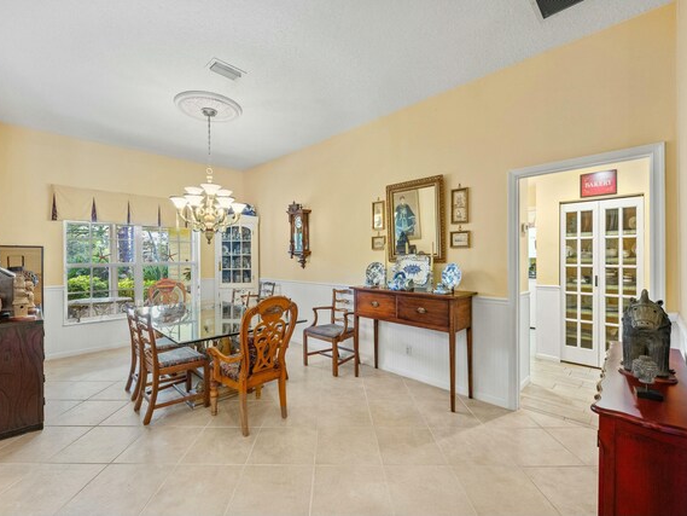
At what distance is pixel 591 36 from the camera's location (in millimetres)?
2467

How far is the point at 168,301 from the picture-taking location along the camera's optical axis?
4.15 meters

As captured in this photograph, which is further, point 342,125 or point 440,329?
point 342,125

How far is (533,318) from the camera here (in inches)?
222

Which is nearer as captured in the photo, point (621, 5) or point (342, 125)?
point (621, 5)

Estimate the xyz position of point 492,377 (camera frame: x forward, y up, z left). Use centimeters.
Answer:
(298, -109, -134)

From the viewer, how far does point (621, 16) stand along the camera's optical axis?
2299mm

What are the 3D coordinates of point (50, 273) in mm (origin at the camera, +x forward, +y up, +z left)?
(4114, -209, 3912)

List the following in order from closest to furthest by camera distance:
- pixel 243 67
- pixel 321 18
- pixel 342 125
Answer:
1. pixel 321 18
2. pixel 243 67
3. pixel 342 125

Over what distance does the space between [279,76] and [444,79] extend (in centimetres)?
152

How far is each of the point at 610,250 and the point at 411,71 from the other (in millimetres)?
3207

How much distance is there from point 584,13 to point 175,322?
401cm

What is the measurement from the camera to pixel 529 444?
2.34 m

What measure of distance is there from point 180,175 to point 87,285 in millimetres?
2152

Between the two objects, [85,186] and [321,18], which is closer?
[321,18]

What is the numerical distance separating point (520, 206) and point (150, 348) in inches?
136

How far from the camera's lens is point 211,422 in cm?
255

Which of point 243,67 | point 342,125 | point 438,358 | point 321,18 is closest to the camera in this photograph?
point 321,18

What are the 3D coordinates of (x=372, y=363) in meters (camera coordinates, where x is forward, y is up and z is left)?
(3.93, -1.28, -0.34)

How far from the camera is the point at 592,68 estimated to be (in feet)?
8.12

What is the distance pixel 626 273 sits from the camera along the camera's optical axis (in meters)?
3.89

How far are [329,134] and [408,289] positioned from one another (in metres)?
2.38

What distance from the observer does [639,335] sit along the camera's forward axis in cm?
159
